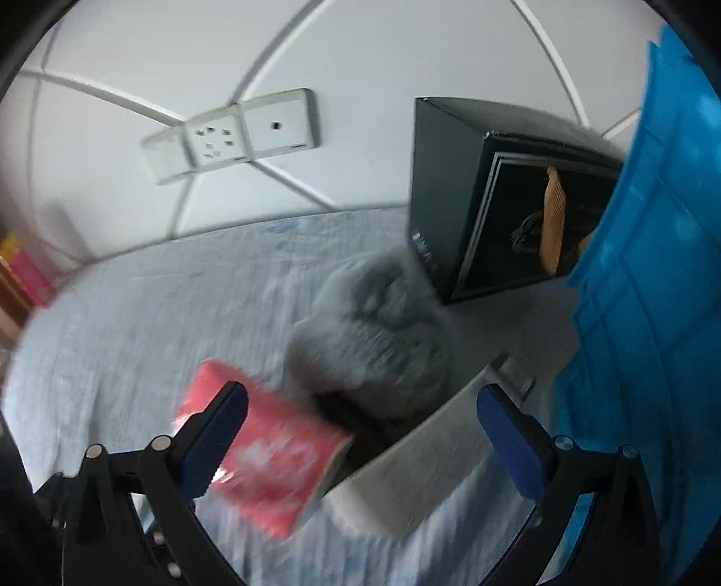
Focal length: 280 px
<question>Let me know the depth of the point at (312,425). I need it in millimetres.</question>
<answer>Somewhere near 140 mm.</answer>
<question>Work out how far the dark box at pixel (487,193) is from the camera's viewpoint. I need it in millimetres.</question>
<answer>165 mm, roughly.</answer>
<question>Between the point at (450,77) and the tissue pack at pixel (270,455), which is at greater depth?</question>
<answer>The point at (450,77).</answer>
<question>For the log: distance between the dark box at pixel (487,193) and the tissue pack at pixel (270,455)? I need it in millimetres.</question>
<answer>That's roughly 213 mm.</answer>
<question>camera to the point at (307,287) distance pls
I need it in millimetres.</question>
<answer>That's 284 mm.</answer>
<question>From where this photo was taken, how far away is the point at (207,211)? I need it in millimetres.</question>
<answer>It's about 361 mm away.</answer>
